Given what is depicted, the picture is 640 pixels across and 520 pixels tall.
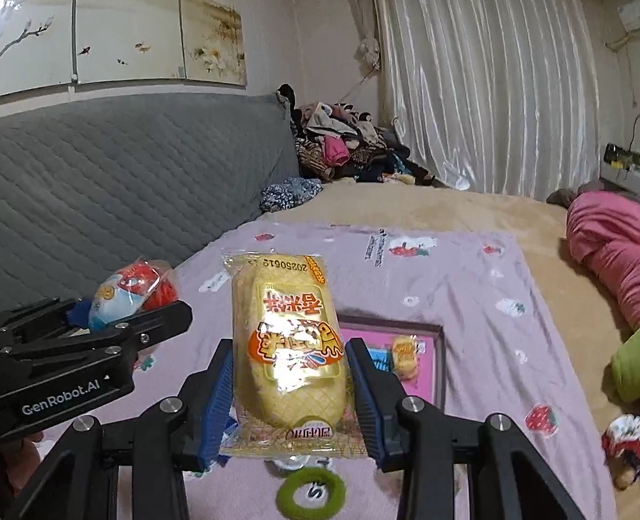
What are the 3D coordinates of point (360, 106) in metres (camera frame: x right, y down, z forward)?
(0.388, -1.381, 2.481)

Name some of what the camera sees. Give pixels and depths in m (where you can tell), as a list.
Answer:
- small yellow snack [404,352]: 0.471 m
- small doll [627,441]
- yellow packaged cake [289,342]: 0.103 m
- dark-framed pink tray [437,357]: 0.479 m
- egg [132,292]: 0.139 m

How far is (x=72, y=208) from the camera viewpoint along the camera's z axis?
574 mm

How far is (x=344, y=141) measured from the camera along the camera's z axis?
191.1cm

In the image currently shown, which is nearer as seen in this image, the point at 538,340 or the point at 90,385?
the point at 90,385

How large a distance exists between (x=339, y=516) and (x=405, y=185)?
64.21 inches

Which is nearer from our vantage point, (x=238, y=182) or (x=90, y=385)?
(x=90, y=385)

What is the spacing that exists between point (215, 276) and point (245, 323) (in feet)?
2.35

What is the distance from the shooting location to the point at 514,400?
366 millimetres

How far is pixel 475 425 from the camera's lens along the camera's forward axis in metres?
0.07

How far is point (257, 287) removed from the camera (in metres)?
0.12

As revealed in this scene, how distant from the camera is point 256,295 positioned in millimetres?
117

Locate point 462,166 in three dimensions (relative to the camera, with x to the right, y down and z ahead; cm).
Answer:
(122.5, -78.9, 229.6)

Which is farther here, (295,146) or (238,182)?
(295,146)

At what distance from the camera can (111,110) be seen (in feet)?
2.27

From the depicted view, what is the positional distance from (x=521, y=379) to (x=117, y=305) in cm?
54.7

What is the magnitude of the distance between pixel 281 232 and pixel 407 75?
79.59 inches

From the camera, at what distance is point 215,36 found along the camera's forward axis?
4.230 ft
